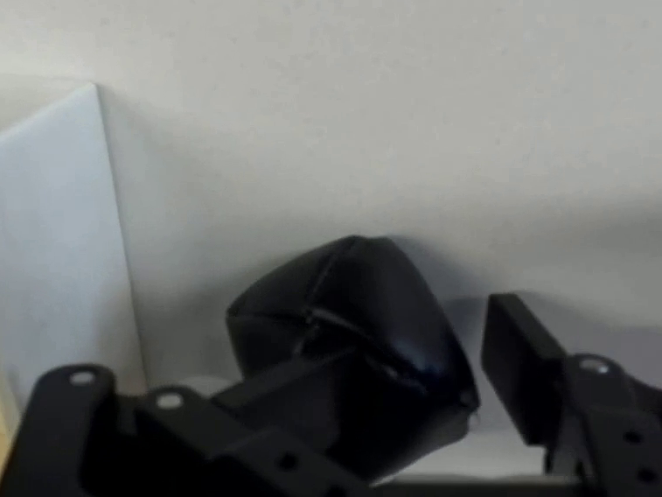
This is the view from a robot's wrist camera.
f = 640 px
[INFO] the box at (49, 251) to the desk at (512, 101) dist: 112mm
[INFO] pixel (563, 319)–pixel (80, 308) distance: 129mm
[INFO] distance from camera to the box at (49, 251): 142mm
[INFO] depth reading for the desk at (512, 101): 153mm
